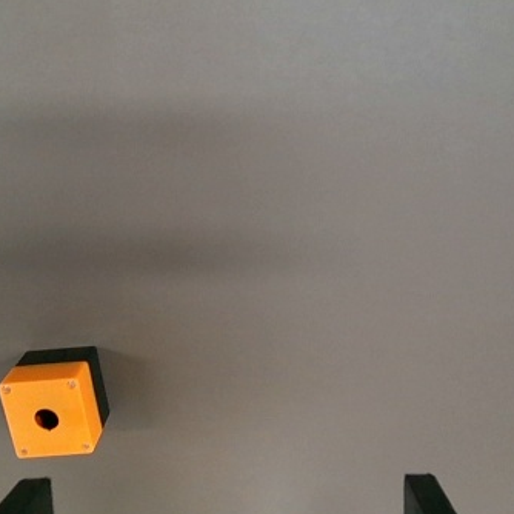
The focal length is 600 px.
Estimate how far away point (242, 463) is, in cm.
62.3
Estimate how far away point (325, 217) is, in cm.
53.2
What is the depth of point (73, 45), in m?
0.484
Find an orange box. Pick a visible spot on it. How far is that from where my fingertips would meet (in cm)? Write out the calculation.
Where the fingertips would meet: at (229, 483), depth ≈ 16.4 cm
Orange box: at (54, 403), depth ≈ 52.9 cm
Ahead = object depth − fingertip depth = 52.9 − 16.4 = 36.5 cm
Right of the fingertips ≈ -18.0 cm
Down from the fingertips ≈ 6.2 cm
Total distance = √(ahead² + right² + down²) = √(36.5² + (-18.0)² + 6.2²) = 41.2 cm
